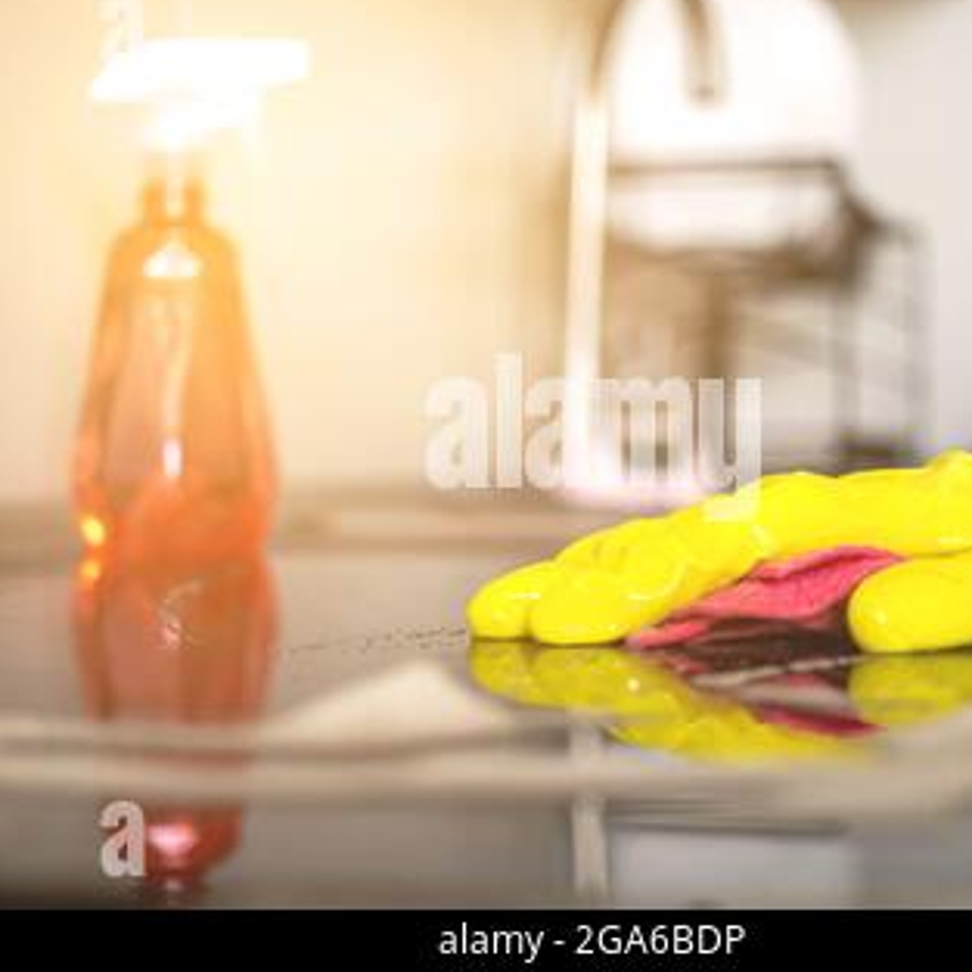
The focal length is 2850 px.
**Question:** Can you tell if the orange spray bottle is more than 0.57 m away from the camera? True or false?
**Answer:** true

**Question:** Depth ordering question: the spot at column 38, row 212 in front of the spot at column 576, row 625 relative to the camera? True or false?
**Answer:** false

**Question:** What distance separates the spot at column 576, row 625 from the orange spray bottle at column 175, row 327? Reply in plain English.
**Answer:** The segment joining the spot at column 576, row 625 and the orange spray bottle at column 175, row 327 has a length of 0.452 m.

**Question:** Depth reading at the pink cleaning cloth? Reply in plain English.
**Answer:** In this image, the depth of the pink cleaning cloth is roughly 0.923 m.

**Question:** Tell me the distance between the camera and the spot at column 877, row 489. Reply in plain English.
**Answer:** Measured from the camera, the spot at column 877, row 489 is 0.926 m away.

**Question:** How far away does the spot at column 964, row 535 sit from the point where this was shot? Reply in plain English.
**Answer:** From where the picture was taken, the spot at column 964, row 535 is about 0.906 m away.

